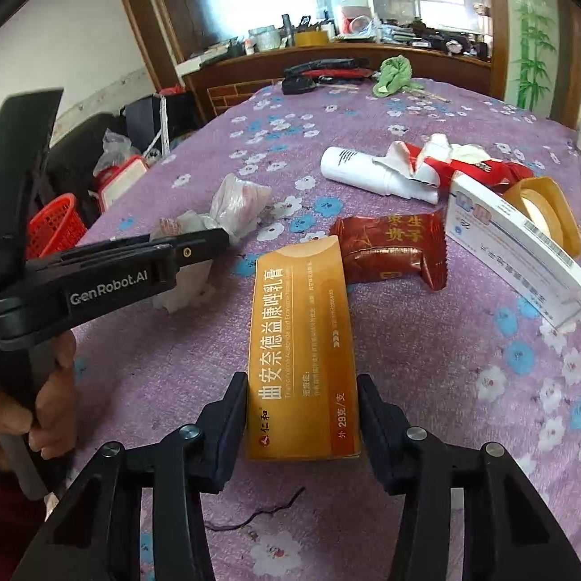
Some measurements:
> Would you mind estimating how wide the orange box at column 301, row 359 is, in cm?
Width-wise, the orange box at column 301, row 359 comes in at 4.5 cm.
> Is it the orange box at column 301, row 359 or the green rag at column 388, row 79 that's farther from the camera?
Measured from the camera, the farther of the orange box at column 301, row 359 and the green rag at column 388, row 79 is the green rag.
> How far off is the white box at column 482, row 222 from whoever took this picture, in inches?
The range from the camera to the white box at column 482, row 222 is 5.2 in.
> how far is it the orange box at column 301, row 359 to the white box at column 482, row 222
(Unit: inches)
The distance from the orange box at column 301, row 359 to the white box at column 482, row 222 is 5.2 in.
